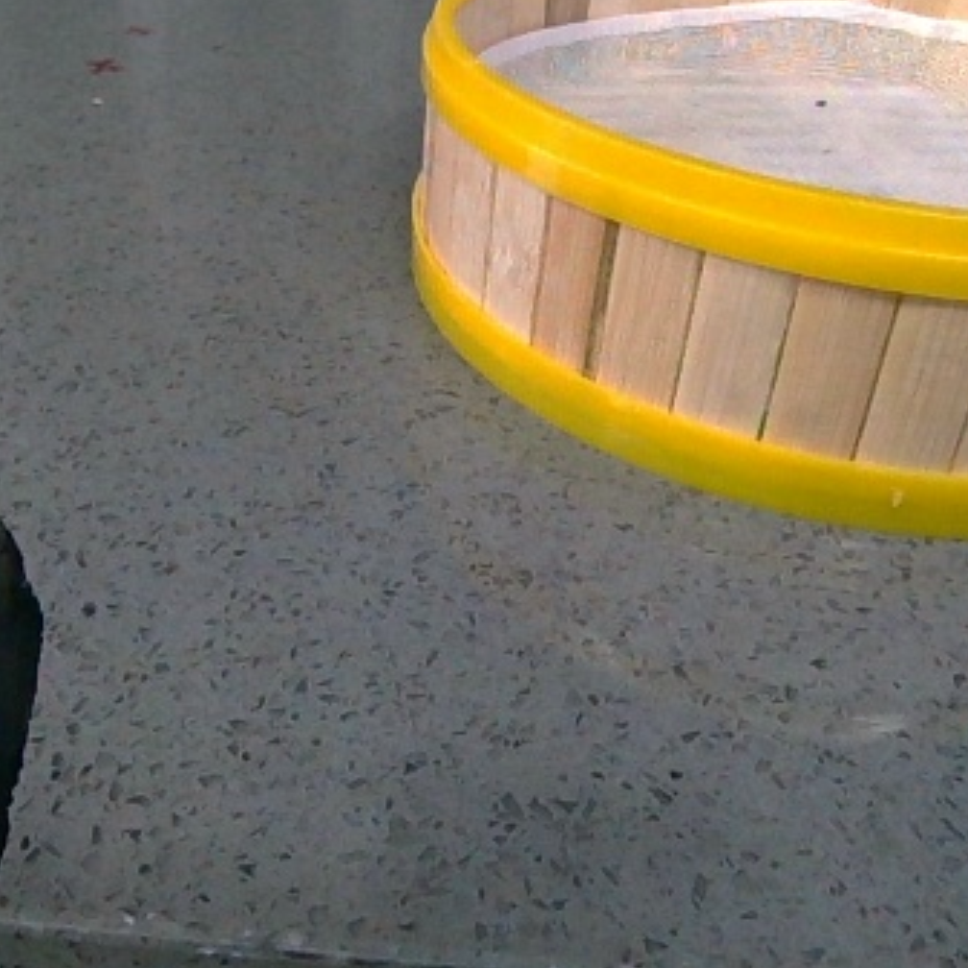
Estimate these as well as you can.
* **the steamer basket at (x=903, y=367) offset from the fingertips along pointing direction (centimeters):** 10.3
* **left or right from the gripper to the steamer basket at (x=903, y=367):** right
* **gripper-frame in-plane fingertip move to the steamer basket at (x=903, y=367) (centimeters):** right by 8.2 and down by 3.6
